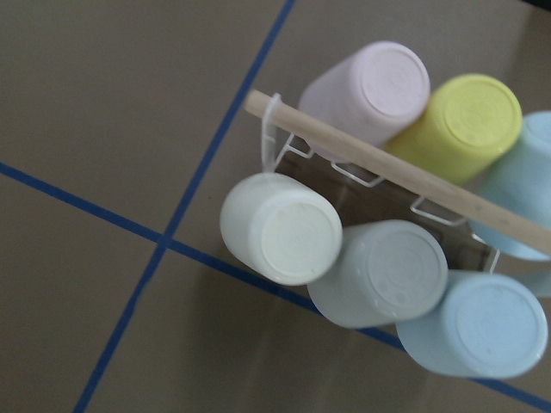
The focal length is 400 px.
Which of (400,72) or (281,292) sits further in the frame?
(281,292)

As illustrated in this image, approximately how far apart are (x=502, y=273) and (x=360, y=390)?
0.579 ft

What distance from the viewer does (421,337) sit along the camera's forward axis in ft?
0.837

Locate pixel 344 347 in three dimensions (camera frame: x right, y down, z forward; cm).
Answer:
(6.4, 13.3, 37.2)

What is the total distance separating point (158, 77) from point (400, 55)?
270 mm

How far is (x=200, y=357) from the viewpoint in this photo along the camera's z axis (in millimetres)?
370

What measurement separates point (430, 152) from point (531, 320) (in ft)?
0.379

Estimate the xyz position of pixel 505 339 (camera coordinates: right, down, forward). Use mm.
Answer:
(129, 76, 223)

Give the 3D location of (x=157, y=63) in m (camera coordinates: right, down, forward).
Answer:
(-0.128, -0.152, 0.426)

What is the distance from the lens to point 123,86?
1.382 feet

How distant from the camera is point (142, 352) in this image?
1.216ft

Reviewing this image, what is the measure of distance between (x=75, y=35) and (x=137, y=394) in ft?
1.234

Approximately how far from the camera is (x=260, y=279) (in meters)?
0.383

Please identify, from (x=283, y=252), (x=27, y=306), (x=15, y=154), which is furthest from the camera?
(x=15, y=154)

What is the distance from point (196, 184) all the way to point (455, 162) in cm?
24.3

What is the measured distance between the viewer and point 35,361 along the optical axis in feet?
1.209

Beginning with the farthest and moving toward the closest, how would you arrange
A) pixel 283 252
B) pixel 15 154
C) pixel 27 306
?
1. pixel 15 154
2. pixel 27 306
3. pixel 283 252

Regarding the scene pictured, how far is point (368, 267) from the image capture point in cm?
22.5

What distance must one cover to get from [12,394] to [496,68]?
58.0 centimetres

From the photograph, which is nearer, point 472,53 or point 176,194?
point 176,194

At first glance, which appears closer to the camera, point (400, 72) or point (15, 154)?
point (400, 72)

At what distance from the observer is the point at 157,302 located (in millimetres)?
379

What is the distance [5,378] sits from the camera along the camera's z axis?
36.6cm
